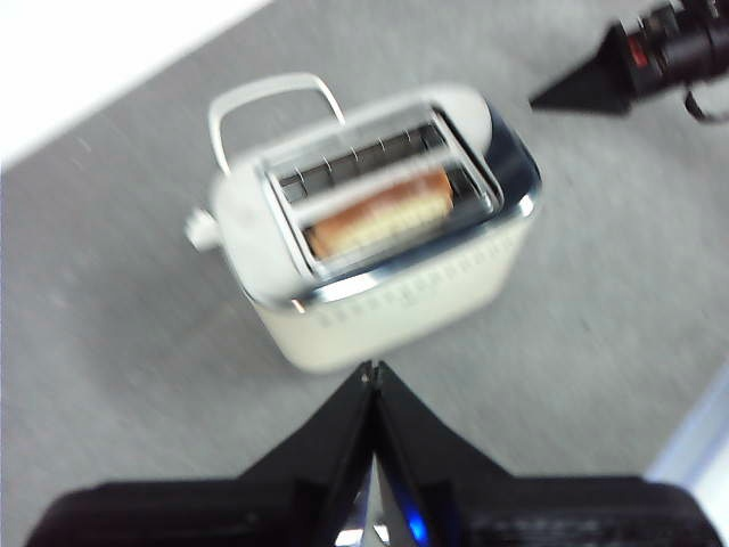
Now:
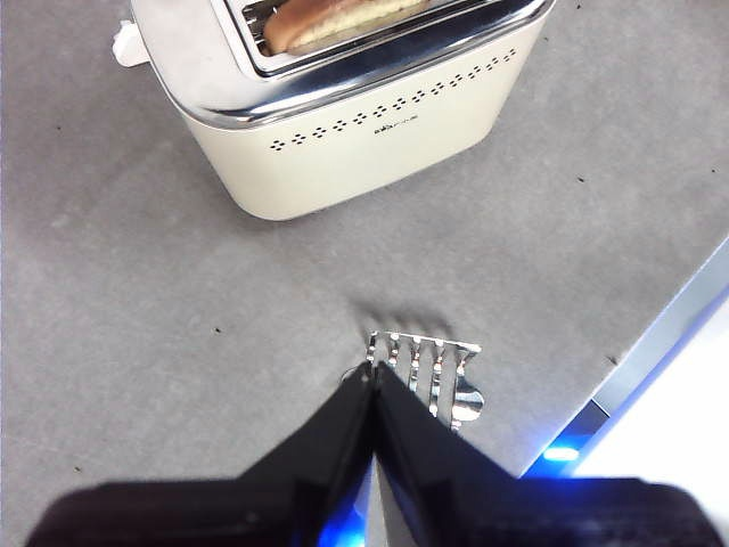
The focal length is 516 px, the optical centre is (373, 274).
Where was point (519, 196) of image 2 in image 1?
[532, 343]
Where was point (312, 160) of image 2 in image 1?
[352, 330]
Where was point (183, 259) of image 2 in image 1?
[239, 408]
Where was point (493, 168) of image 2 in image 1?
[506, 318]
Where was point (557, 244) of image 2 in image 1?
[570, 386]
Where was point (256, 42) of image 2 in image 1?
[310, 249]
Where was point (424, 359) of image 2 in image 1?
hidden
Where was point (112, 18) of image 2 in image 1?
[188, 209]
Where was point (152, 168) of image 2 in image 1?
[215, 329]
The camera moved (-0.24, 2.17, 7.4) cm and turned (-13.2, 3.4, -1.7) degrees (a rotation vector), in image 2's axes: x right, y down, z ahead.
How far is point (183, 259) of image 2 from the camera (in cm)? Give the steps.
Match in image 1: (239, 408)
Lens distortion: small
Without the rotation = (239, 408) rotated by (13.2, -3.4, 1.7) degrees = (208, 283)
Shift in x = 208 - 183 = 25 px
Pixels from centre = 208 - 373 = -165 px
Depth = (focal length * move right - pixels from centre * move ahead) / shift = (516 * (-0.24) - (-165) * 7.4) / 25 = (-123.84 - (-1221)) / 25 = 1097.16 / 25 = 43.9 cm
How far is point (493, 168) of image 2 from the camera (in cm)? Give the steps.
Match in image 1: (506, 318)
Lens distortion: small
Without the rotation = (506, 318) rotated by (13.2, -3.4, 1.7) degrees = (475, 202)
Shift in y = 202 - 168 = 34 px
Pixels from centre = 202 - 274 = -72 px
Depth = (focal length * move down - pixels from centre * move ahead) / shift = (516 * 2.17 - (-72) * 7.4) / 34 = (1119.72 - (-532.8)) / 34 = 1652.52 / 34 = 48.6 cm
